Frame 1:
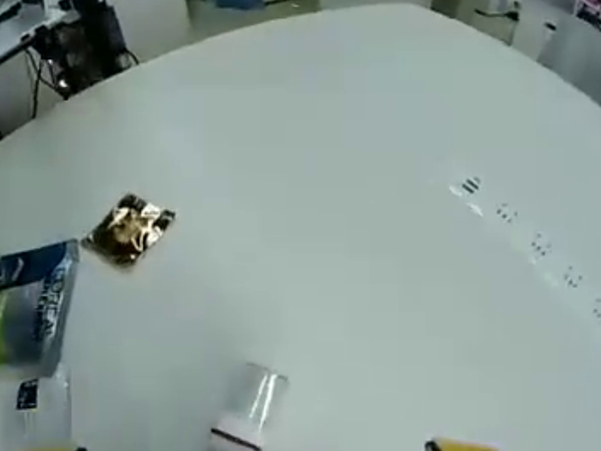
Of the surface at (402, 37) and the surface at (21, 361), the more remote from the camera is the surface at (402, 37).
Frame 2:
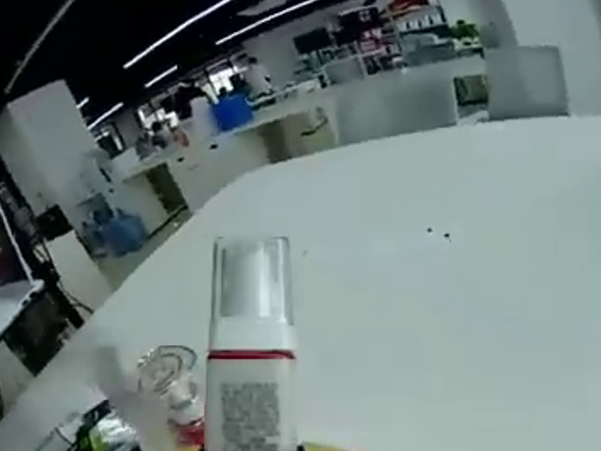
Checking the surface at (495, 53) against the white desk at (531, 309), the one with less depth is the white desk at (531, 309).
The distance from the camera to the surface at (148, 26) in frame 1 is 1640 mm.
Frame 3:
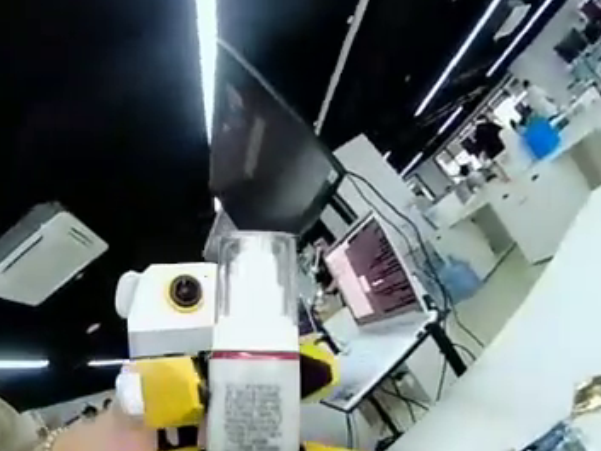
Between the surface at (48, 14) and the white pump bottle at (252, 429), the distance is 2041 mm.
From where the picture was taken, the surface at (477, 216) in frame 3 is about 3576 mm away.
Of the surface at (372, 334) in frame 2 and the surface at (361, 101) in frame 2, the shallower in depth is the surface at (372, 334) in frame 2.
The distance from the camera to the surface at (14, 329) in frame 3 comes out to 2997 mm.
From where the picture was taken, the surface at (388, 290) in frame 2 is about 415 mm away.
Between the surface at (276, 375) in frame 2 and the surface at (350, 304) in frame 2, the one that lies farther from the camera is the surface at (350, 304) in frame 2.
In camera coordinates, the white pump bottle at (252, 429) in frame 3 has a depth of 90 mm.
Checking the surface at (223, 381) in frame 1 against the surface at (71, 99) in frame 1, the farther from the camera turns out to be the surface at (71, 99) in frame 1.
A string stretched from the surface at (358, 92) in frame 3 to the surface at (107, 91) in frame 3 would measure 3050 mm.
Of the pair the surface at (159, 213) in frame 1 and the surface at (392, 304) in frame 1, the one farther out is the surface at (159, 213) in frame 1.
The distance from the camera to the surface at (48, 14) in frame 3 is 1241 mm.
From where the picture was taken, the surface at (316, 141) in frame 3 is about 550 mm away.
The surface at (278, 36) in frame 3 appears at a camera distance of 2645 mm.
